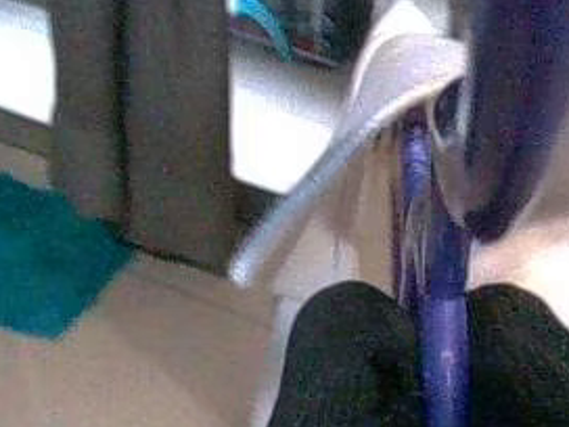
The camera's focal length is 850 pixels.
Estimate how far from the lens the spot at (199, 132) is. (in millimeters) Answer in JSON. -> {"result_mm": 1064}
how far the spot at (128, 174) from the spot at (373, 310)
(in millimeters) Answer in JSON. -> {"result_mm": 1088}
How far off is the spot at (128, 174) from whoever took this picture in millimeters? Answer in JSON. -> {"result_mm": 1146}
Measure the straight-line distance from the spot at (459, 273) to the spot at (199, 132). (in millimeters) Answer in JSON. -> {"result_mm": 997}
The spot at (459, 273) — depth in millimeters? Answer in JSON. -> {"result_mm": 79}
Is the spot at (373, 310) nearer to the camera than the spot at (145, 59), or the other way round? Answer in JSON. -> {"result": "spot at (373, 310)"}
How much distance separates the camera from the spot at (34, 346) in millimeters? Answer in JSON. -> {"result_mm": 1121}
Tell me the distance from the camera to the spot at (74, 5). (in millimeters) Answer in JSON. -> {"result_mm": 1016}
